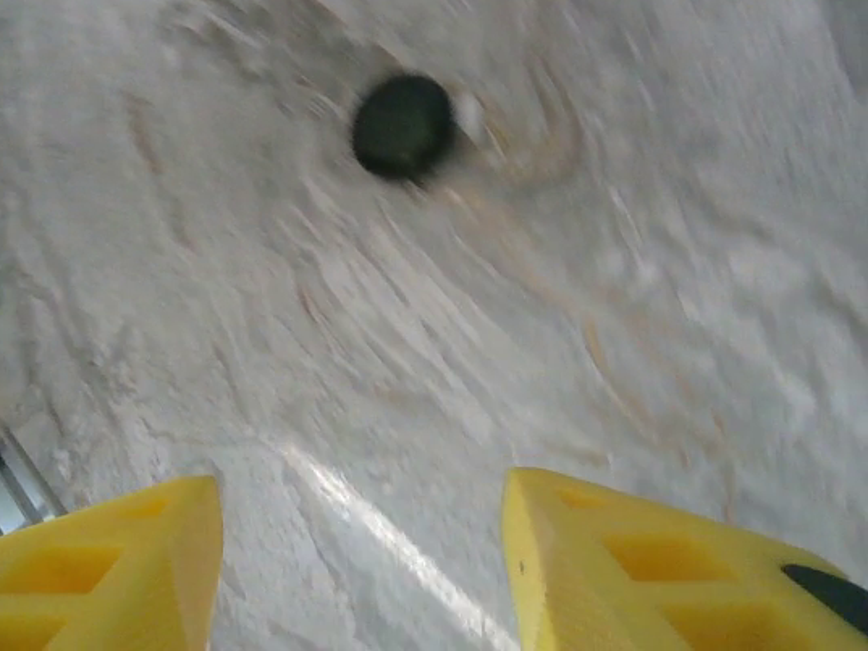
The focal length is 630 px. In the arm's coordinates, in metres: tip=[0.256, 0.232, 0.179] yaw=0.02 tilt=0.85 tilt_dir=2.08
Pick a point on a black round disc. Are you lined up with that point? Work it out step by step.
Black round disc: pixel (404, 118)
Where the gripper would land if lowered straight down: (571, 464)
Offset right in the picture ≈ -0.052 m
Offset up in the picture ≈ 0.143 m
Picture right, in the arm's axes = (cos(yaw), sin(yaw)) = (cos(0.02), sin(0.02)) = (1.000, 0.020)
Picture up, in the arm's axes = (-sin(yaw), cos(yaw)) = (-0.020, 1.000)
Move = offset right × picture right + offset up × picture up = -0.052 × (1.000, 0.020) + 0.143 × (-0.020, 1.000) = (-0.055, 0.142) m
New position = tip + move = (0.256, 0.232) + (-0.055, 0.142) = (0.201, 0.374) m
Distance to move = √((-0.055)² + 0.142²) = 0.152 m
Lined up (within 0.02 m)? 0.152 ≥ 0.02, so no
